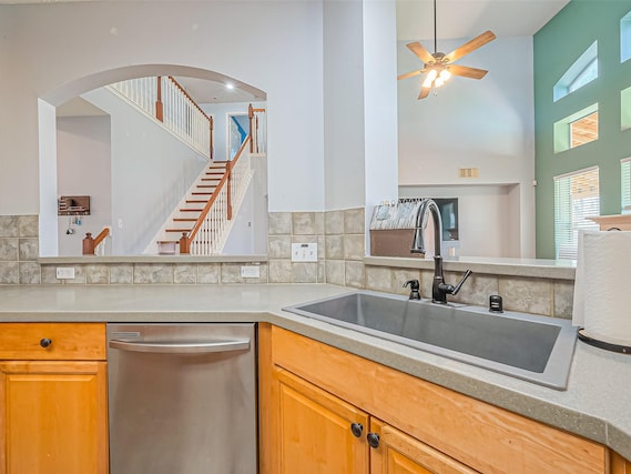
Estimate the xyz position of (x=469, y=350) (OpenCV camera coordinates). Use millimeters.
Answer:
(522, 384, 1123)

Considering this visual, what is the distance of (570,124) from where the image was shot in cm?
514

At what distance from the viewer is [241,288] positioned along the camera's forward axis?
178 centimetres

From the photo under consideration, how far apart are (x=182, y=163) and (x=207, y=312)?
5.67 meters

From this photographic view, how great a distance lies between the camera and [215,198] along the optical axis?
4989 mm

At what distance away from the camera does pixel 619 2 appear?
4.08 meters

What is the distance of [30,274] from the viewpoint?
188 centimetres

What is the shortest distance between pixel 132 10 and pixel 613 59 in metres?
5.42

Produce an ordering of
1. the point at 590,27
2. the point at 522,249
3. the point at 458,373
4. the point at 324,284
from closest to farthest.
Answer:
the point at 458,373 < the point at 324,284 < the point at 590,27 < the point at 522,249

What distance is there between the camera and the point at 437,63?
11.5 feet

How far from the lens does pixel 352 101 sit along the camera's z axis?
1712 mm

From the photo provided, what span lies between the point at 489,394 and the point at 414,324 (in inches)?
26.3

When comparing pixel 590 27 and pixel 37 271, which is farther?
pixel 590 27

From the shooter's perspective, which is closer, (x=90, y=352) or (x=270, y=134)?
(x=90, y=352)

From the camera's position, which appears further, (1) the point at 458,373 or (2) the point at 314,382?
(2) the point at 314,382

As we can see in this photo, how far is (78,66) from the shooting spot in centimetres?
192

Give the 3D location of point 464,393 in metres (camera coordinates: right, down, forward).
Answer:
(0.30, 0.31, 0.66)

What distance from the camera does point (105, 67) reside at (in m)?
1.93

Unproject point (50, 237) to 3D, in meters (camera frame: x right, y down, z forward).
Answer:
(-1.66, 0.00, 1.98)

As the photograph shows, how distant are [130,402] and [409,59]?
240 inches

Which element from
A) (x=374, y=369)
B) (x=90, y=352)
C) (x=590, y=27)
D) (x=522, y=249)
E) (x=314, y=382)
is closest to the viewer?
(x=374, y=369)

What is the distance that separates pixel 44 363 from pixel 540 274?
1.81 metres

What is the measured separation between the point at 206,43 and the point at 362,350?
1.97 metres
